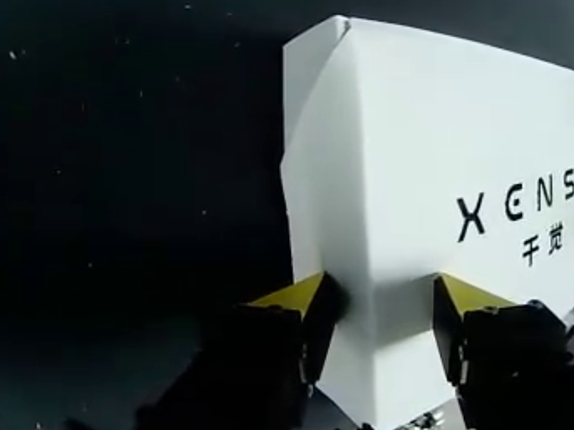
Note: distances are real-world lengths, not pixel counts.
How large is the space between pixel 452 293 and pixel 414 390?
1.92 inches

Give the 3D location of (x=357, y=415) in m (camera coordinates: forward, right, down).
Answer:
(0.119, 0.021, 0.078)

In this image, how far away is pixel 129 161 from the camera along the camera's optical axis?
111 mm

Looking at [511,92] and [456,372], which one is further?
[511,92]

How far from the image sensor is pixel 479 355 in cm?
6.9

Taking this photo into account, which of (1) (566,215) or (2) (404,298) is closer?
(2) (404,298)

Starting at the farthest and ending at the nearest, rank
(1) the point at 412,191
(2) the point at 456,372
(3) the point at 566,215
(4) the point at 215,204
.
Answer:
1. (3) the point at 566,215
2. (4) the point at 215,204
3. (1) the point at 412,191
4. (2) the point at 456,372

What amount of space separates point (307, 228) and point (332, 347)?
4.5 cm

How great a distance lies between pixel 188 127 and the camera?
0.116 m

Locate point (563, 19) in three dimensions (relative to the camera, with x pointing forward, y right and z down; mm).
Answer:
(176, 204, -146)

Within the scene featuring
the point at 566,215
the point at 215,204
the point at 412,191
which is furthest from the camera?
the point at 566,215

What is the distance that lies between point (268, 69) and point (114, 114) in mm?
58

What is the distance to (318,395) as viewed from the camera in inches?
6.28

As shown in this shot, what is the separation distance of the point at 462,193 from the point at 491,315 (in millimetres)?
47

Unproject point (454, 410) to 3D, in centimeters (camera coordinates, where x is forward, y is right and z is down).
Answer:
(150.6, 76.7, 107.6)

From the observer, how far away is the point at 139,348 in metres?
0.124

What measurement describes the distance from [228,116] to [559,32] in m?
0.246

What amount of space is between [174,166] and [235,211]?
2.7cm

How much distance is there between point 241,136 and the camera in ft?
0.402

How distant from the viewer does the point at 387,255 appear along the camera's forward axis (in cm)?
10.1

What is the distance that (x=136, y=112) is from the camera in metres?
0.109

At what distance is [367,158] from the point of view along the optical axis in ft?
0.306

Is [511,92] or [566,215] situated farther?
[566,215]
